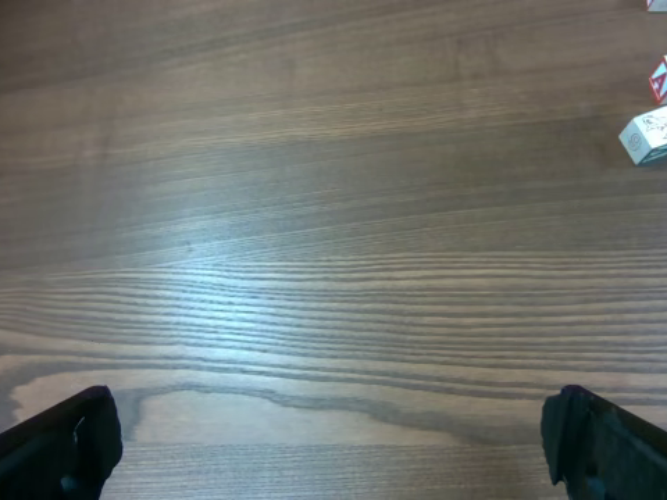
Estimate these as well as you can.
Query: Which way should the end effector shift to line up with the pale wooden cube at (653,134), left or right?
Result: right
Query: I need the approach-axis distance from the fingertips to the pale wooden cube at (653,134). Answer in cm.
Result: 28.3
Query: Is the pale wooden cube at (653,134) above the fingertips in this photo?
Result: yes
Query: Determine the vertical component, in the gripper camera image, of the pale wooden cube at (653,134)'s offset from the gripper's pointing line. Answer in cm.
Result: up 0.1
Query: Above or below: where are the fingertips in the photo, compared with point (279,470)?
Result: above
